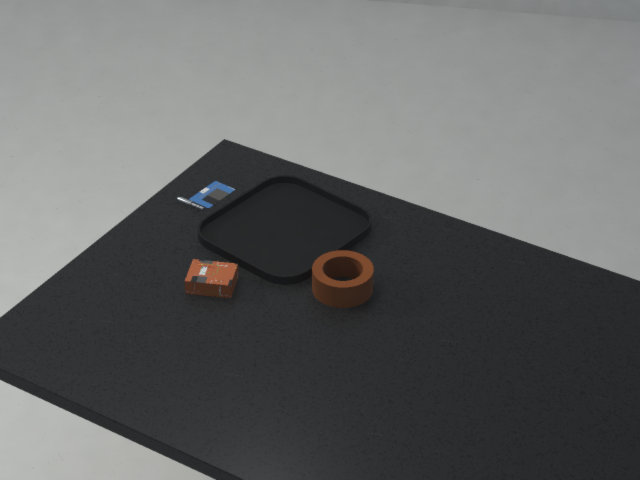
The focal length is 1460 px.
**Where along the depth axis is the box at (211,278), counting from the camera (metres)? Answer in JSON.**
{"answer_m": 2.74}

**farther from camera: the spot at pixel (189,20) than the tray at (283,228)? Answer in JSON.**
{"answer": true}

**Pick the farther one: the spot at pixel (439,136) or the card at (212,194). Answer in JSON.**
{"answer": "spot at pixel (439,136)"}

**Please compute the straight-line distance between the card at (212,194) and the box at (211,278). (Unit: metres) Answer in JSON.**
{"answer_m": 0.33}

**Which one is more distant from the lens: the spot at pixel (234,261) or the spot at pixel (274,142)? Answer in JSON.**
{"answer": "spot at pixel (274,142)"}

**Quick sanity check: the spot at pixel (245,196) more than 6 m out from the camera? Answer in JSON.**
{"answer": false}

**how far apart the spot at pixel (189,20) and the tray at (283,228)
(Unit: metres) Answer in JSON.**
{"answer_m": 2.80}

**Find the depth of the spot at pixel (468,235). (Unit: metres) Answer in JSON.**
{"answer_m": 2.90}

